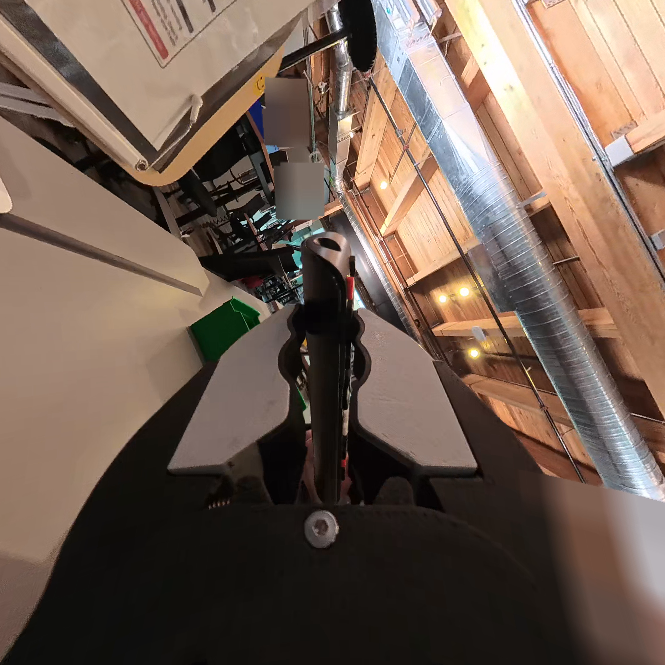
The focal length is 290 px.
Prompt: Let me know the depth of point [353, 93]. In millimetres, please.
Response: 4876

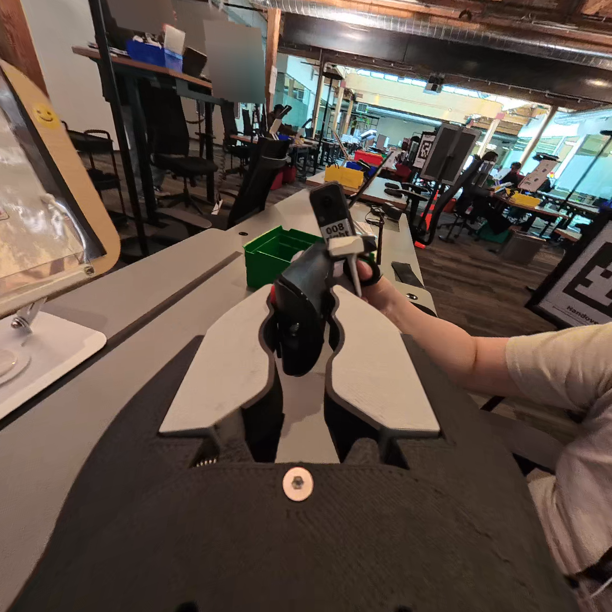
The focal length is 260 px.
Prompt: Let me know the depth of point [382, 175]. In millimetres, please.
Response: 3876

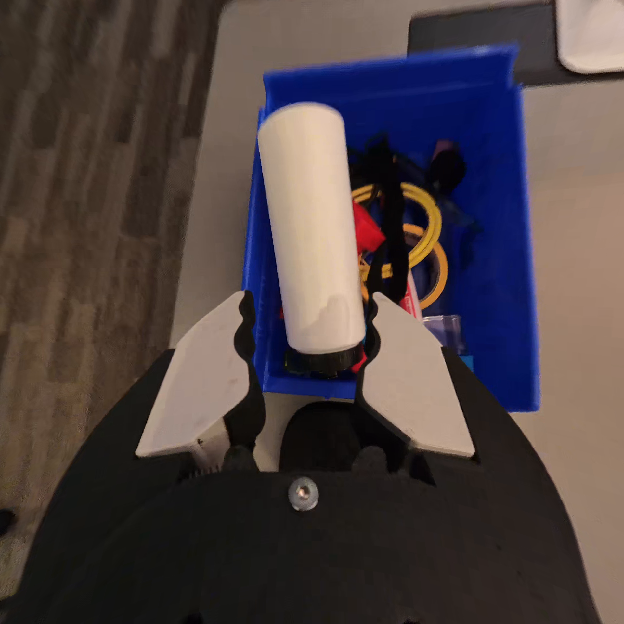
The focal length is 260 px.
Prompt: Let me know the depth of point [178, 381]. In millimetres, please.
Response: 77

